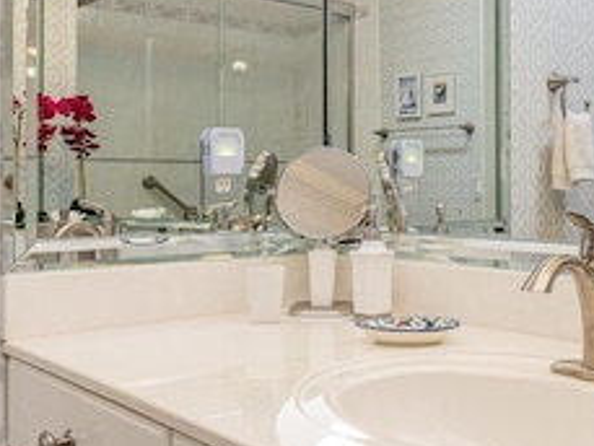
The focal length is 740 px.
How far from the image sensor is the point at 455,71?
1.58 m

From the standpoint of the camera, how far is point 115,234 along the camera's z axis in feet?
4.64

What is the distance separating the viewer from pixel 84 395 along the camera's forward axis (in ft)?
3.36

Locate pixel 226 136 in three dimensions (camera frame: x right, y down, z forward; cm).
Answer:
(-13, -19, 161)

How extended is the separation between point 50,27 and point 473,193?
833 mm

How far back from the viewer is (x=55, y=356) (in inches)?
44.2

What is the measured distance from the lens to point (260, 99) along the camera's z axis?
5.42 ft

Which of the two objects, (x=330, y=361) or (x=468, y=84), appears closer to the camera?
(x=330, y=361)

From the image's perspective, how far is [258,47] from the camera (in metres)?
1.65

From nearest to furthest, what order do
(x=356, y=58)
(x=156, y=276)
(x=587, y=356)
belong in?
(x=587, y=356) < (x=156, y=276) < (x=356, y=58)

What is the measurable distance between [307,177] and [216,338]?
437 mm

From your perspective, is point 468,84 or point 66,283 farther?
point 468,84

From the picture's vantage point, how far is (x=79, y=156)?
4.57ft

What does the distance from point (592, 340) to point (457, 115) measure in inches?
30.1

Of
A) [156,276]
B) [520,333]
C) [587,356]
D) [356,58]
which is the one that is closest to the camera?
[587,356]

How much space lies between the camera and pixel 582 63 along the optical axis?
3.94ft

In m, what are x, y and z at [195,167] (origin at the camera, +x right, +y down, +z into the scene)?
(-0.19, -0.11, 1.55)

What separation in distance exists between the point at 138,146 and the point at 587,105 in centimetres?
84

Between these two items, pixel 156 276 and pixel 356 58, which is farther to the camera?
pixel 356 58

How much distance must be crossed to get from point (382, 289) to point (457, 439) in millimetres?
388

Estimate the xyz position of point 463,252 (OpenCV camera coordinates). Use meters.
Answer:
(0.32, 0.06, 1.38)

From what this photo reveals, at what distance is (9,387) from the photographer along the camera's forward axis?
1.24 meters

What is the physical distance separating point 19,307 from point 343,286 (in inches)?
23.7
